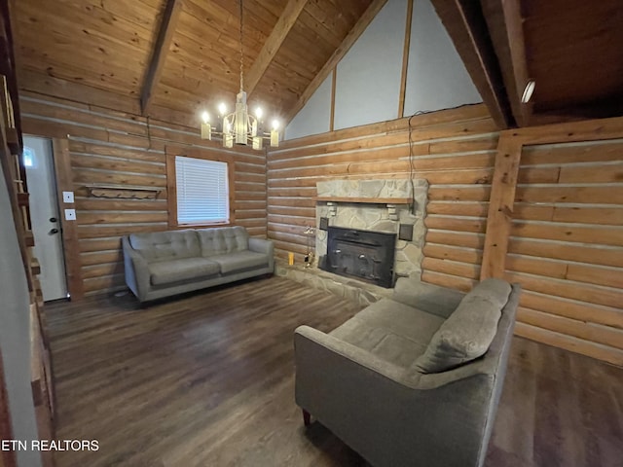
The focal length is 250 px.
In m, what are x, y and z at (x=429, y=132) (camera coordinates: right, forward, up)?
(1.48, 3.18, 1.26)

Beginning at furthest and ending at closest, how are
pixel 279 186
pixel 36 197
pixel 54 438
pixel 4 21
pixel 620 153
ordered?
1. pixel 279 186
2. pixel 36 197
3. pixel 620 153
4. pixel 54 438
5. pixel 4 21

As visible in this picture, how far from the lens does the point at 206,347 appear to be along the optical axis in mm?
2412

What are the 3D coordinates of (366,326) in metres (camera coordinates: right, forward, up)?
(0.43, 1.97, -0.72)

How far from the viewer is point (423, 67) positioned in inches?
124

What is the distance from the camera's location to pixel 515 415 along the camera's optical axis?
1749 millimetres

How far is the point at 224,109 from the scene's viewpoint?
239cm

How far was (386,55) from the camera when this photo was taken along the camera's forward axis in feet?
11.4

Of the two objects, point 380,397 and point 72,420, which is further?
point 72,420

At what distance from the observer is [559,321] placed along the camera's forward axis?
2.56 m

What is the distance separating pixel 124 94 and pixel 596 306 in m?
6.02

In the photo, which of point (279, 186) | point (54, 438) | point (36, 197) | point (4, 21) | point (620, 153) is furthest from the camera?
point (279, 186)

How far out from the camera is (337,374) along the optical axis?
1349 mm

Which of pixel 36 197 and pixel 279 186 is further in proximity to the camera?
pixel 279 186

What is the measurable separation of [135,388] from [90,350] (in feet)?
2.69

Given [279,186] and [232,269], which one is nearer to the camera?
[232,269]

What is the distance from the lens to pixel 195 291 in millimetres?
3750

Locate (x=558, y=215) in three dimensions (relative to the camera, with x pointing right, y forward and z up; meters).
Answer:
(2.44, 2.51, 0.18)

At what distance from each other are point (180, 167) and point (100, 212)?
1.32 metres

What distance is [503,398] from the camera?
190 centimetres

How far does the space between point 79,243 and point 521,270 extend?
5.37m

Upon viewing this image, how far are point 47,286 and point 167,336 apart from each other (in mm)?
2064

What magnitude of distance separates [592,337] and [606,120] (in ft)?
6.50
